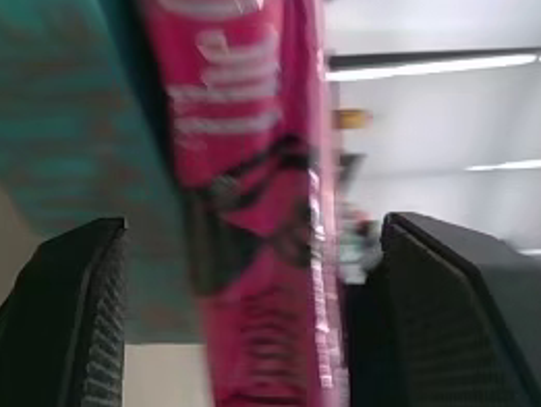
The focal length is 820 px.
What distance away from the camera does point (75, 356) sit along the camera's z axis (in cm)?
7.2

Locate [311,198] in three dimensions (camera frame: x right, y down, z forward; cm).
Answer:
(0.6, -0.1, 13.2)

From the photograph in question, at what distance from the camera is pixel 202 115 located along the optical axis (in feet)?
0.419

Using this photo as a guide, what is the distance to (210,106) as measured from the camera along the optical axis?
0.127m

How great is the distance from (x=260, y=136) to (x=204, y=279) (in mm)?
27

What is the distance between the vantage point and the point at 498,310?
7.5 cm

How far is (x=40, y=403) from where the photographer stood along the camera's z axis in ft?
0.218

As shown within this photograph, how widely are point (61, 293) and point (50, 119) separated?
0.211 ft

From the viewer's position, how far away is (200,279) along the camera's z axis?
13.9 cm

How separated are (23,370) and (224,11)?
66mm

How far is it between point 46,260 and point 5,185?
0.075 metres

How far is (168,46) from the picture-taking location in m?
0.123

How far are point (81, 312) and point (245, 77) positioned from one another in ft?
0.183

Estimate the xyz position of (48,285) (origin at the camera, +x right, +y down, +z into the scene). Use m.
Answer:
(-0.023, 0.009, 0.084)

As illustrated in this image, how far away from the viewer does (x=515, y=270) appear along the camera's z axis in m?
0.081

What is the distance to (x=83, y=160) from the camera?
5.92 inches

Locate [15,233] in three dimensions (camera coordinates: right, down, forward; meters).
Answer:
(-0.053, 0.006, 0.167)
